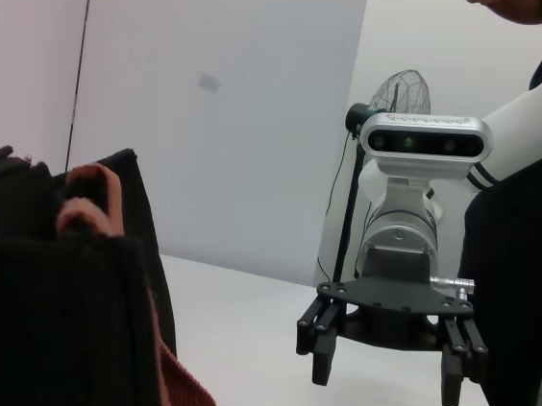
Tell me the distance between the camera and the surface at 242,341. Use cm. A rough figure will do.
63

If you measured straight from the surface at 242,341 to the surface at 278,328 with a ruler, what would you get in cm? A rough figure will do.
6

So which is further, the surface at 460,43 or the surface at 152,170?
surface at 460,43

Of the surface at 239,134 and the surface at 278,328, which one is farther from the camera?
surface at 239,134

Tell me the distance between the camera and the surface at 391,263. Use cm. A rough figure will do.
41

